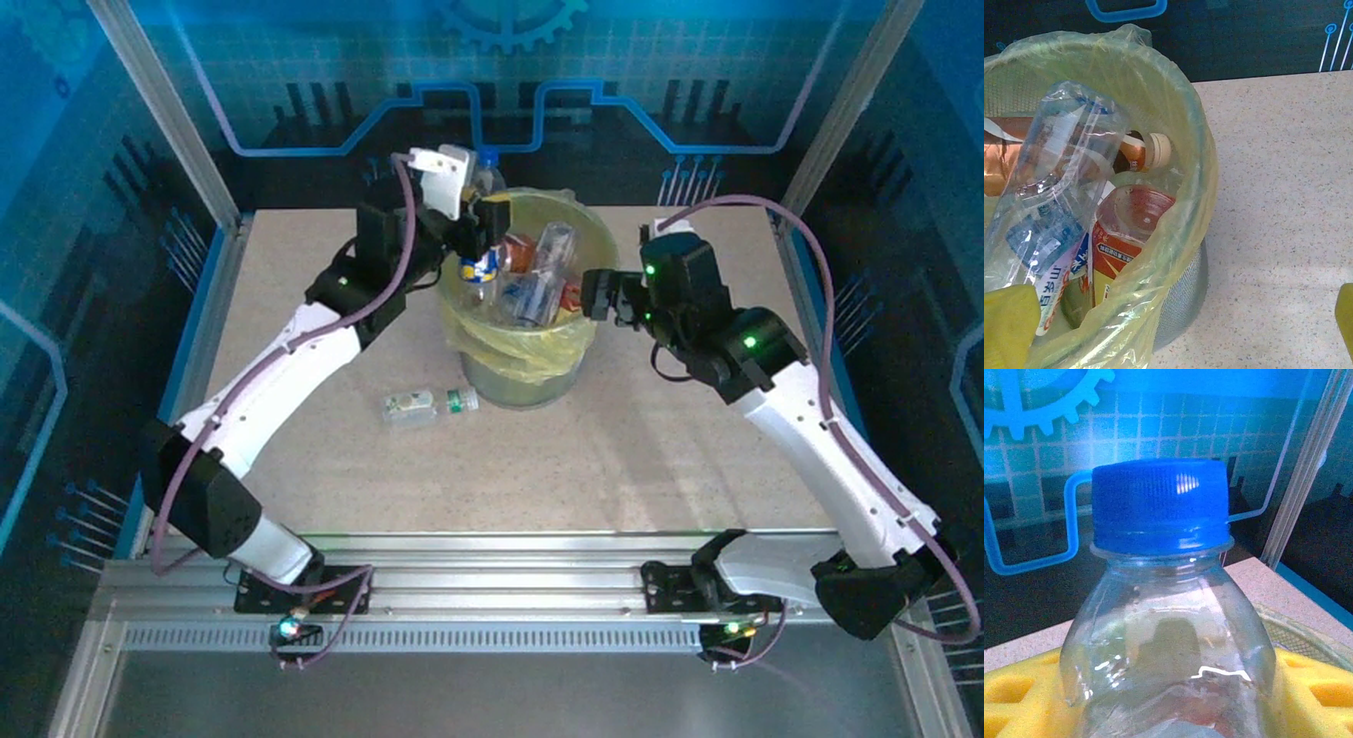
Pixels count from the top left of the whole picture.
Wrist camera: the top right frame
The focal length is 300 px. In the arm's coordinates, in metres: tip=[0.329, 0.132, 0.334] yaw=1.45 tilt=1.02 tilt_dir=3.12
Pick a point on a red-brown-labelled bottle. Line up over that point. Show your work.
Red-brown-labelled bottle: pixel (1123, 231)
Going straight down, the gripper lands at: (1230, 353)
Offset right in the image ≈ -0.052 m
Offset up in the image ≈ 0.059 m
Image right, in the arm's axes = (cos(yaw), sin(yaw)) = (cos(1.45), sin(1.45)) = (0.121, 0.993)
Image up, in the arm's axes = (-sin(yaw), cos(yaw)) = (-0.993, 0.121)
Move = offset right × image right + offset up × image up = -0.052 × (0.121, 0.993) + 0.059 × (-0.993, 0.121) = (-0.065, -0.044) m
New position = tip + move = (0.329, 0.132) + (-0.065, -0.044) = (0.264, 0.088) m
Distance to move = √((-0.065)² + (-0.044)²) = 0.078 m
Lined up already (within 0.02 m)? 0.078 ≥ 0.02, so no
